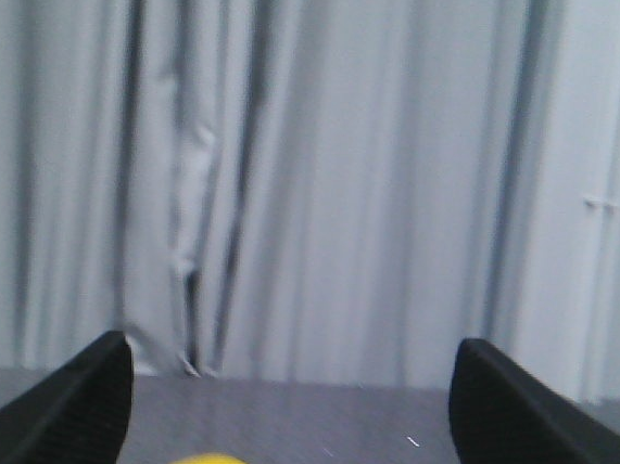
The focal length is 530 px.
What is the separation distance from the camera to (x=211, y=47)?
64.7 cm

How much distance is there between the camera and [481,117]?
84.1 centimetres

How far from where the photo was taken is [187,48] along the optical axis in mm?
655

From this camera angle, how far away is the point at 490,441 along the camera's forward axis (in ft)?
0.32

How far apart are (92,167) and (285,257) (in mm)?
287

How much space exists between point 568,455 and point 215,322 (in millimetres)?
654

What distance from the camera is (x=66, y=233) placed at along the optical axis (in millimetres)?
609

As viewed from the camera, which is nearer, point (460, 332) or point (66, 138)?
point (66, 138)

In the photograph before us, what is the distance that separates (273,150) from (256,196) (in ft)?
0.21

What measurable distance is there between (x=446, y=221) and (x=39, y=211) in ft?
1.92

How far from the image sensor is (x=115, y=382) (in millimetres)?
99

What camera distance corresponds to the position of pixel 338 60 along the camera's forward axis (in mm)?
755

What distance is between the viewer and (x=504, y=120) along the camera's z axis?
84.9cm

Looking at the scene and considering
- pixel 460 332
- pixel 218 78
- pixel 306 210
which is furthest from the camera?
pixel 460 332

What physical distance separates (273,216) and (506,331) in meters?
0.47

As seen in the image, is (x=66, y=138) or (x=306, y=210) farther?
(x=306, y=210)

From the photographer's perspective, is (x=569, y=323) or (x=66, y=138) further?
(x=569, y=323)

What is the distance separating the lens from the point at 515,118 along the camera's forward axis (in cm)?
88.9

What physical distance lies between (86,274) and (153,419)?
0.18m

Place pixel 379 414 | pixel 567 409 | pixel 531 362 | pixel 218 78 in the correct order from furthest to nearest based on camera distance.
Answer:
pixel 531 362 → pixel 379 414 → pixel 218 78 → pixel 567 409

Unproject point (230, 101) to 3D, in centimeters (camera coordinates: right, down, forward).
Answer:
(-9.9, -16.3, 66.2)

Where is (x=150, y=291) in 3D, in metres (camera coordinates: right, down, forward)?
(-0.196, 0.072, 0.655)

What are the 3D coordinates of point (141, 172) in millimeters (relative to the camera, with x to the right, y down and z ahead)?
(-201, -71, 634)
